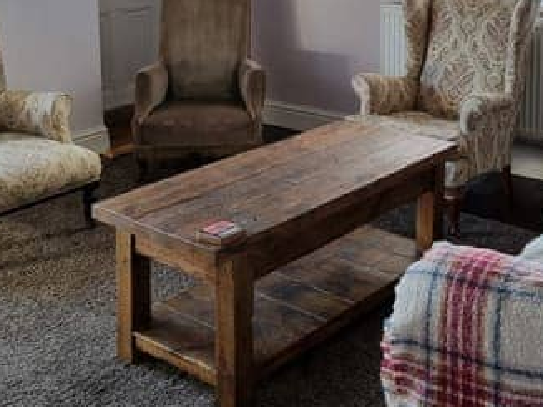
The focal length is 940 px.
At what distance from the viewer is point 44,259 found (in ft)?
12.6

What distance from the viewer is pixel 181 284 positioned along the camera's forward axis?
363cm

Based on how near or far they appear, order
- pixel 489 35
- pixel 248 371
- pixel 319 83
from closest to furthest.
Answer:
pixel 248 371, pixel 489 35, pixel 319 83

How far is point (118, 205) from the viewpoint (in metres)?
2.89

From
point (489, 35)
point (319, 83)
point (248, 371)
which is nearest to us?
point (248, 371)

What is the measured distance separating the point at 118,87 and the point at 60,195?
2410 mm

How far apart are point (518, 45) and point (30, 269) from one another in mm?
2333

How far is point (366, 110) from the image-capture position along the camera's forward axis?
446 centimetres

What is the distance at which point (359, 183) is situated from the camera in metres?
3.05

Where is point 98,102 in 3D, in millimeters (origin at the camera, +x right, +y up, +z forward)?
(-960, 566, 5291)

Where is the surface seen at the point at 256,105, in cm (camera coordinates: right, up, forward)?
(-8, 50, 482)

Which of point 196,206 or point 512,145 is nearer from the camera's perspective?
point 196,206

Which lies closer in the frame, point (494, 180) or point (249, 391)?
point (249, 391)

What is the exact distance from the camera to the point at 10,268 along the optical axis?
3764 mm

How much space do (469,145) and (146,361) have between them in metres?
1.74

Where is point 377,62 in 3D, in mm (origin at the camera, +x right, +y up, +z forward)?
(611, 811, 5367)

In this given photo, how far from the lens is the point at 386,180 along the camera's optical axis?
10.2 feet

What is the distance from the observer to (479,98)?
404 centimetres

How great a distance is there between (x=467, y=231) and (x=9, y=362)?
2.01m

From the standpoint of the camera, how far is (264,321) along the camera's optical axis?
300 cm

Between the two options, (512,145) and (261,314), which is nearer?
(261,314)

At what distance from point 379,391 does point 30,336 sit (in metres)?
1.18

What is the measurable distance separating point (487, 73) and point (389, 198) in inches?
56.4
